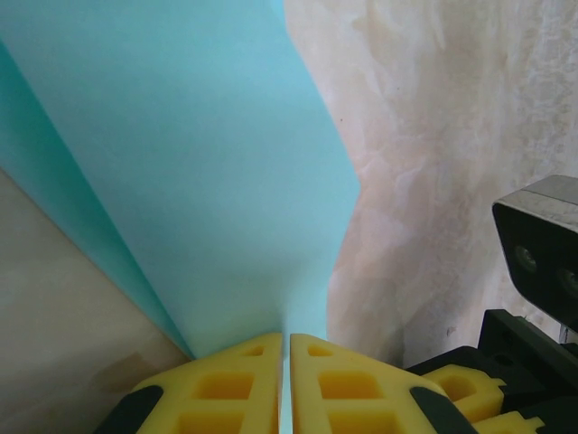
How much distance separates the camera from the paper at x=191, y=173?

7.0 centimetres

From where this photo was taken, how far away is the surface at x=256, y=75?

7.9 centimetres

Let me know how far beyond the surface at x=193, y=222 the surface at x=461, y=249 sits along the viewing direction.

11.7 centimetres

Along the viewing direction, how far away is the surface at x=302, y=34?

8.9 centimetres

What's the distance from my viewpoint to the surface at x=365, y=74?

11.0 centimetres

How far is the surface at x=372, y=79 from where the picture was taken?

11.3 centimetres

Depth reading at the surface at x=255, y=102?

7.9 centimetres

